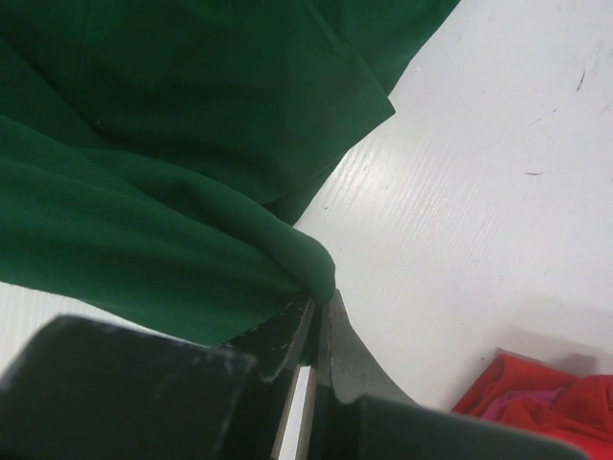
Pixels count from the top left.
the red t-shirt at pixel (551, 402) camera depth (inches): 12.7
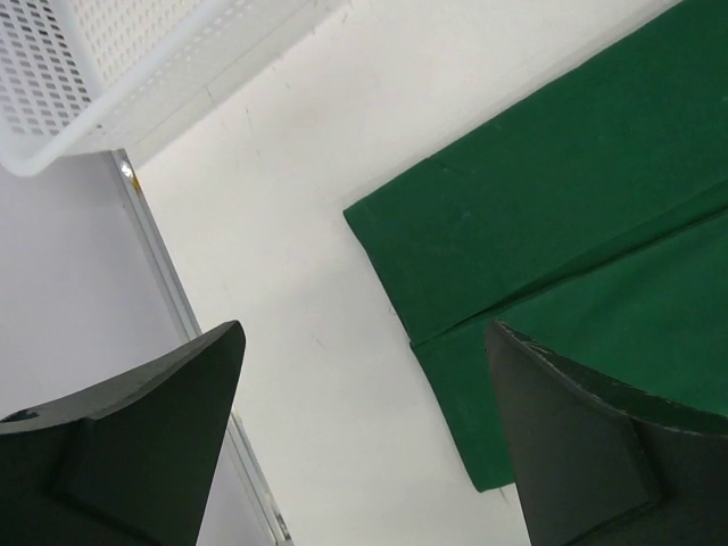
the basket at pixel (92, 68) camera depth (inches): 17.8
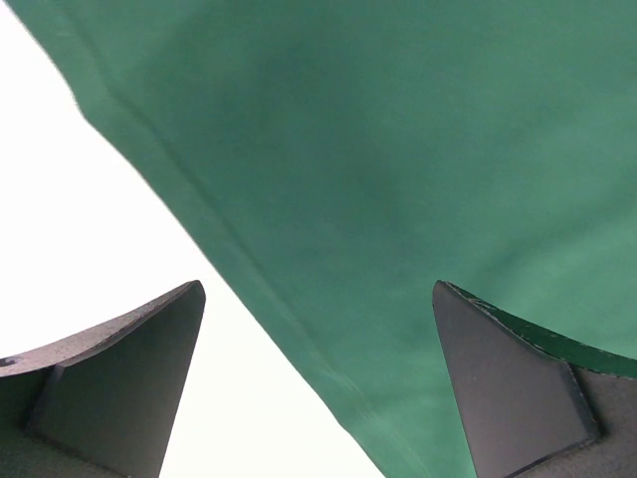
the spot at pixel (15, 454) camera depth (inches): 2.5
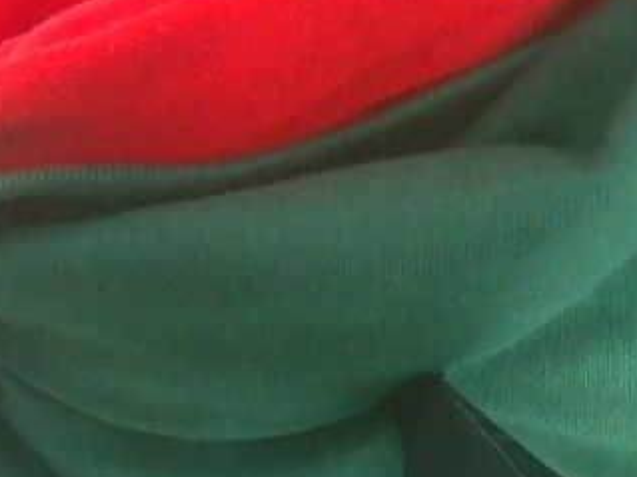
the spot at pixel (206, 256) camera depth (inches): 4.5
